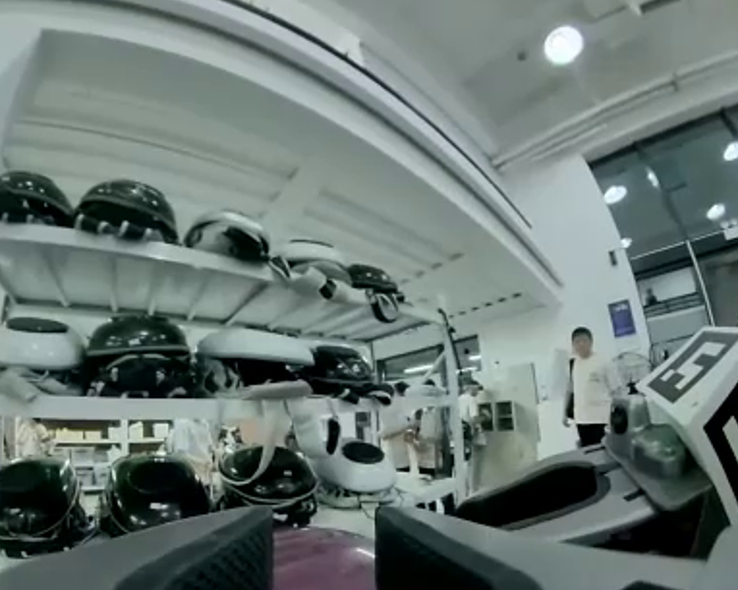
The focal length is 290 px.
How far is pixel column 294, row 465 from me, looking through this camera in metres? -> 0.83 m.
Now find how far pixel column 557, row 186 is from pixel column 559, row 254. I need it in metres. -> 1.17 m.
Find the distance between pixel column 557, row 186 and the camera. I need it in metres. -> 4.53 m.
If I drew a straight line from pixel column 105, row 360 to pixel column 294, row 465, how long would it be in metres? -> 0.66 m.
